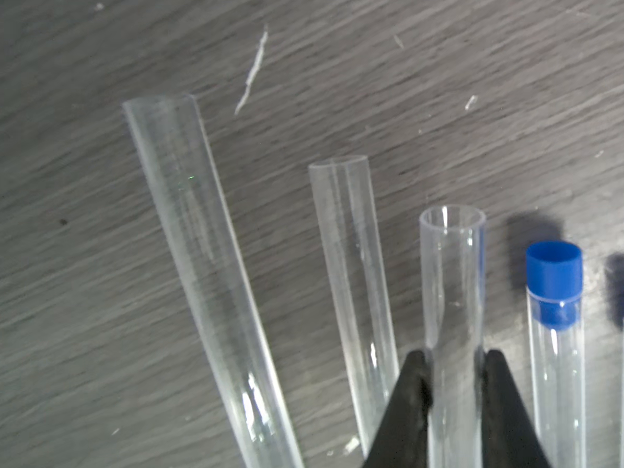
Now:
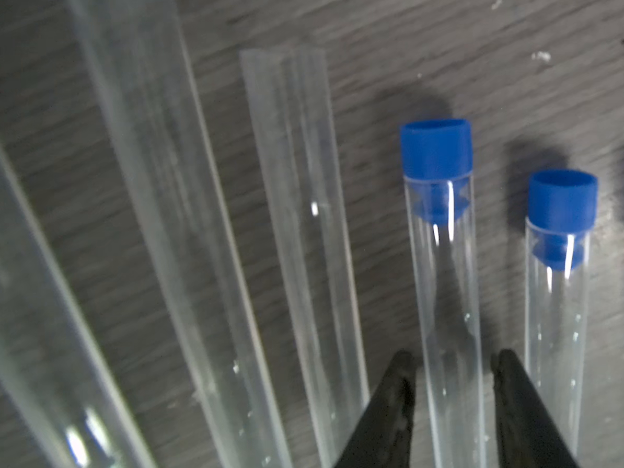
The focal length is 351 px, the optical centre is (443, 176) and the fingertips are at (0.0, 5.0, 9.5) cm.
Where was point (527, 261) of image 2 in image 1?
out of view
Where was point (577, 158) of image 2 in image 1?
out of view
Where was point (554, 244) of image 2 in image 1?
out of view
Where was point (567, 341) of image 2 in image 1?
out of view
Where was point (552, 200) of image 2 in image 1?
out of view
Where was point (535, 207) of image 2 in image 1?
out of view
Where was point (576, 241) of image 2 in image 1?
out of view
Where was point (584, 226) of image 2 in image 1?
out of view
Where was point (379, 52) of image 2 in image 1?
[506, 191]
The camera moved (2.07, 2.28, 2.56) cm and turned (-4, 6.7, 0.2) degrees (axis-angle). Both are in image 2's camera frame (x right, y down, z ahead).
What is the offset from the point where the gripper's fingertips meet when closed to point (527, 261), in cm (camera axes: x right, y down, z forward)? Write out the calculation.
In image 1: out of view, so can't triangulate
Depth by eye ≈ 9.3 cm
Right of the camera ≈ 2.2 cm
Down from the camera ≈ 2.1 cm
From the fingertips = (right, down, depth) - fingertips = (2.2, 2.1, 9.3) - (0.0, 5.0, 9.5) = (2.2, -2.9, -0.2) cm
Is that point where the fingertips would close? no
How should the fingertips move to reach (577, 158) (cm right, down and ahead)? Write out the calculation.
In image 1: out of view, so can't triangulate
Depth by eye ≈ 8.8 cm
Right of the camera = (x - centre x) × depth / focal length = (577 - 443) × 8.8 / 351 = 3.4 cm
Down from the camera = (y - centre y) × depth / focal length = (158 - 176) × 8.8 / 351 = -0.5 cm
From the fingertips = (right, down, depth) - fingertips = (3.4, -0.5, 8.8) - (0.0, 5.0, 9.5) = (3.4, -5.5, -0.7) cm
Is that point where the fingertips would close? no
